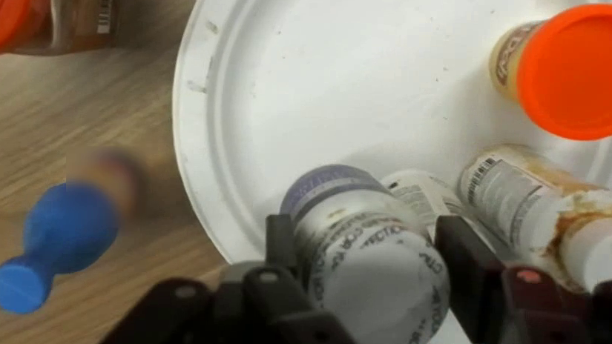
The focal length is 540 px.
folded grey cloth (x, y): not in frame
camera range to the white plate near (383, 53): 255mm
